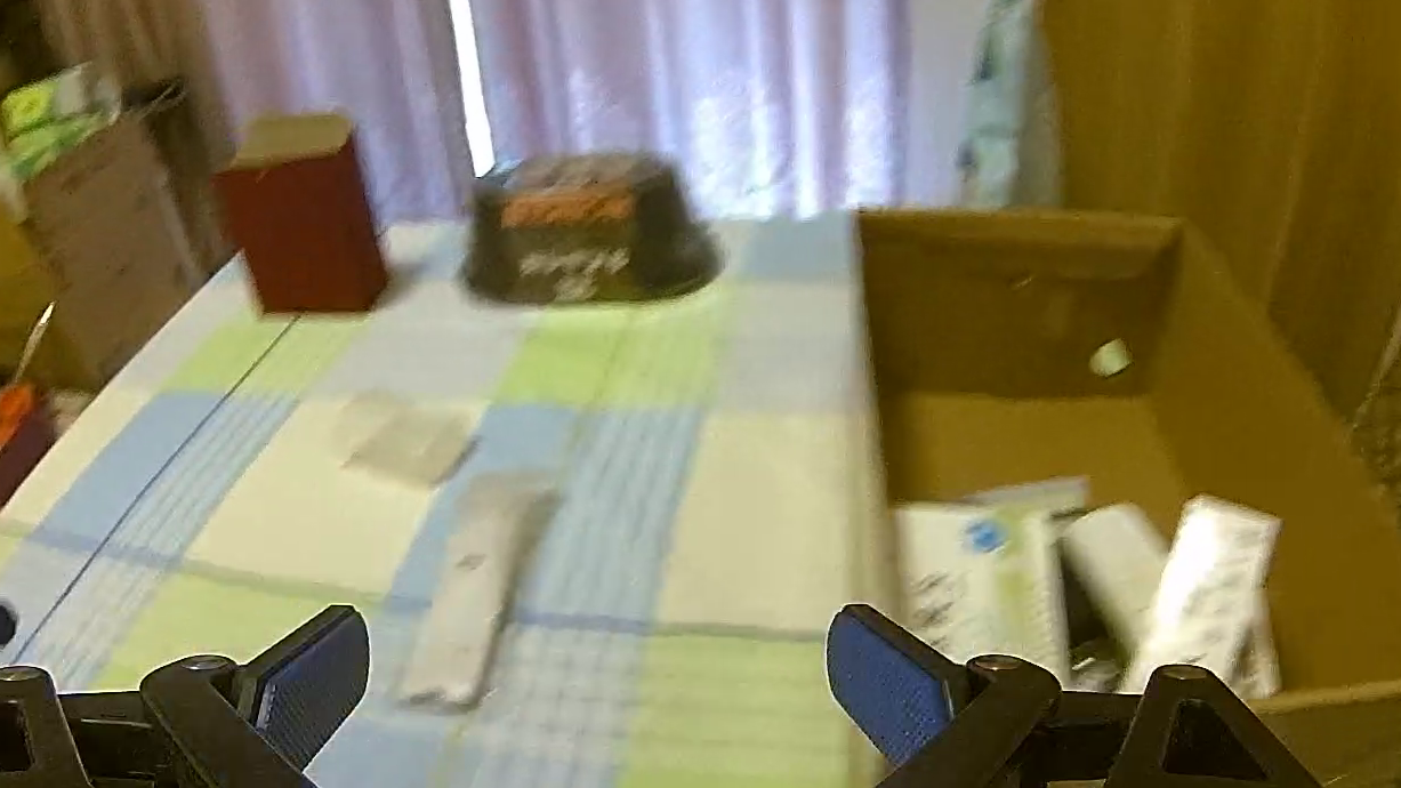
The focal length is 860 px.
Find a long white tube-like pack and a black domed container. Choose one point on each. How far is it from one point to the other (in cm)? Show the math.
Long white tube-like pack: pixel (476, 587), depth: about 41.6 cm
Black domed container: pixel (588, 244), depth: about 63.0 cm
Offset in the image plane: about 21.8 cm
Depth offset = 63.0 - 41.6 = 21.4 cm
Straight-line distance = sqrt(offset in the image plane^2 + depth offset^2) = sqrt(21.8^2 + 21.4^2) = 30.5 cm
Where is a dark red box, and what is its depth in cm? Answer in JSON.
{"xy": [303, 233], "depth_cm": 64.0}
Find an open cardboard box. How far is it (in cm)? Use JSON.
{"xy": [1016, 296], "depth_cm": 45.4}
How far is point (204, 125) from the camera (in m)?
1.715
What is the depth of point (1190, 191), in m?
0.629
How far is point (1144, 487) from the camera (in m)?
0.419
